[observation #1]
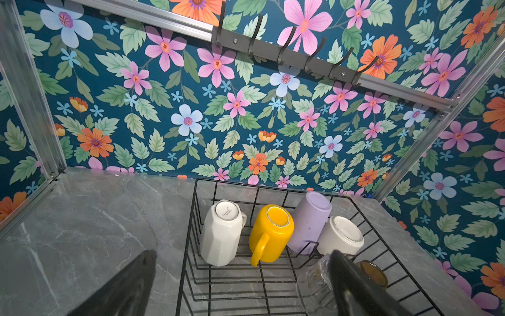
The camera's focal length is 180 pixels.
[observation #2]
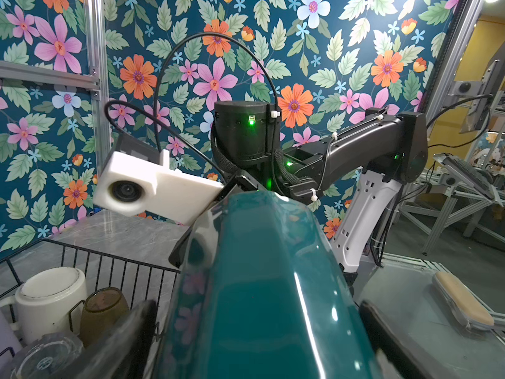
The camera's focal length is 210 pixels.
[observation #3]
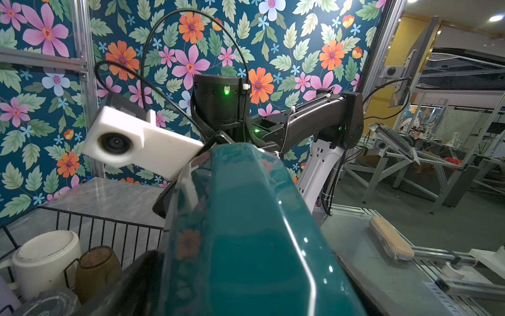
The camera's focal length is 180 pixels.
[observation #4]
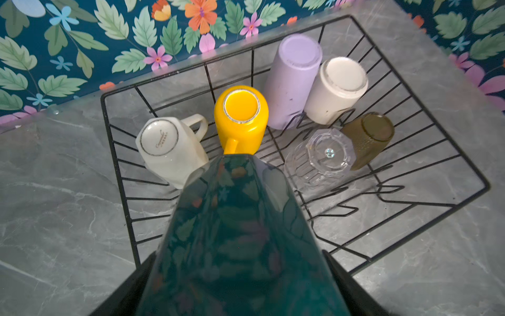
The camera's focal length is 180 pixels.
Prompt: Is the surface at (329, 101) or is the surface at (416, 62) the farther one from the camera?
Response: the surface at (416, 62)

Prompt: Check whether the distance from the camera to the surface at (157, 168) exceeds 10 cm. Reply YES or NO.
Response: YES

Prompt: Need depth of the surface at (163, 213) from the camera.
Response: 32.0 cm

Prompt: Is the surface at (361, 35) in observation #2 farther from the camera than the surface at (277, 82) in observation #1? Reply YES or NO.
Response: YES

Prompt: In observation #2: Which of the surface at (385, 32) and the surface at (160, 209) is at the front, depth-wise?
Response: the surface at (160, 209)

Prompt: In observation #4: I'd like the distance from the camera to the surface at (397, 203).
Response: 33.9 cm

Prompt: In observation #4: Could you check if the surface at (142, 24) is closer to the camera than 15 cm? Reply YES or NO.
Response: NO

